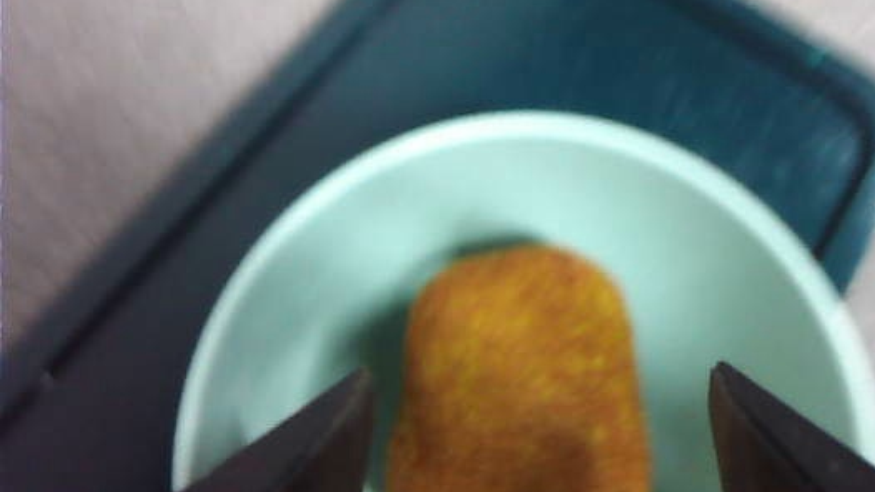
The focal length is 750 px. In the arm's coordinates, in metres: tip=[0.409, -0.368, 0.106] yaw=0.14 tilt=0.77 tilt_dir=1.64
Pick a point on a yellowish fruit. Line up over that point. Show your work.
Yellowish fruit: at (519, 439)
Spot straight below the gripper: (542, 412)
Gap right in the picture: about -0.005 m
Gap up in the picture: about -0.005 m
Picture right, in the arm's axes = (cos(yaw), sin(yaw)) = (cos(0.14), sin(0.14)) = (0.990, 0.140)
Picture up, in the arm's axes = (-sin(yaw), cos(yaw)) = (-0.140, 0.990)
Move = gap right * picture right + gap up * picture up = -0.005 * (0.990, 0.140) + (-0.005) * (-0.140, 0.990) = (-0.004, -0.006) m
Goal = tip + move = (0.409, -0.368) + (-0.004, -0.006) = (0.405, -0.374) m
Distance to move = sqrt((-0.004)^2 + (-0.006)^2) = 0.007 m
Already lined up (within 0.02 m)? 0.007 < 0.02, so yes
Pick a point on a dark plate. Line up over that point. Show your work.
Dark plate: at (632, 40)
Spot straight below the gripper: (542, 412)
Gap right in the picture: about 0.030 m
Gap up in the picture: about 0.118 m
Picture right, in the arm's axes = (cos(yaw), sin(yaw)) = (cos(0.14), sin(0.14)) = (0.990, 0.140)
Picture up, in the arm's axes = (-sin(yaw), cos(yaw)) = (-0.140, 0.990)
Move = gap right * picture right + gap up * picture up = 0.030 * (0.990, 0.140) + 0.118 * (-0.140, 0.990) = (0.013, 0.121) m
Goal = tip + move = (0.409, -0.368) + (0.013, 0.121) = (0.422, -0.247) m
Distance to move = sqrt(0.013^2 + 0.121^2) = 0.122 m
Already lined up (within 0.02 m)? 0.122 >= 0.02, so no
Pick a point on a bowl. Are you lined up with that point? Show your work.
Bowl: at (766, 290)
Spot straight below the gripper: (542, 412)
Gap right in the picture: about 0.045 m
Gap up in the picture: about 0.024 m
Picture right, in the arm's axes = (cos(yaw), sin(yaw)) = (cos(0.14), sin(0.14)) = (0.990, 0.140)
Picture up, in the arm's axes = (-sin(yaw), cos(yaw)) = (-0.140, 0.990)
Move = gap right * picture right + gap up * picture up = 0.045 * (0.990, 0.140) + 0.024 * (-0.140, 0.990) = (0.041, 0.030) m
Goal = tip + move = (0.409, -0.368) + (0.041, 0.030) = (0.450, -0.338) m
Distance to move = sqrt(0.041^2 + 0.030^2) = 0.051 m
Lined up (within 0.02 m)? 0.051 >= 0.02, so no
